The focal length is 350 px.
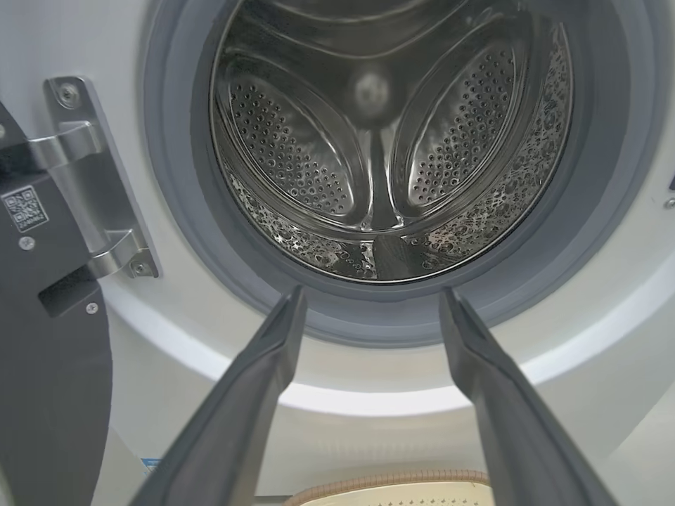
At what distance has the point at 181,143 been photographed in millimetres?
214

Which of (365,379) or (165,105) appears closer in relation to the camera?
(165,105)

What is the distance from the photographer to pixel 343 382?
1.137 feet

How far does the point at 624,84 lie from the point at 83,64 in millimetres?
307

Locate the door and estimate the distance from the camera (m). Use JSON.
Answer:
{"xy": [6, 338], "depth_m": 0.178}

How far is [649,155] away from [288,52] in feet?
1.386

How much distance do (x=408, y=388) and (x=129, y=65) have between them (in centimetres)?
34.2

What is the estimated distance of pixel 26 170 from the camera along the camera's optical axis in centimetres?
18.6

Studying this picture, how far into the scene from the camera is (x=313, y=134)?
1.759ft

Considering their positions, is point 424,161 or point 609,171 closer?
point 609,171

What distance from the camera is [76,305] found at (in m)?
0.215

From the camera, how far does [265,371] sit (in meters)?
0.080

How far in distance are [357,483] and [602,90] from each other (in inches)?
16.41

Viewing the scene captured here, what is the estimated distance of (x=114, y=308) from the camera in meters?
0.272

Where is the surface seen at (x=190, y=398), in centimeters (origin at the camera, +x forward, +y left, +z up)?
(33.5, 13.5, -13.6)

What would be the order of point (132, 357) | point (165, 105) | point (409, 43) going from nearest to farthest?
point (165, 105), point (132, 357), point (409, 43)

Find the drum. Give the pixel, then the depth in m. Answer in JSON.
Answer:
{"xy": [378, 140], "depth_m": 0.538}

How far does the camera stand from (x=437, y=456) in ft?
1.291

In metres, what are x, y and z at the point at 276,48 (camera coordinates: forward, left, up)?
(0.452, 0.080, 0.270)
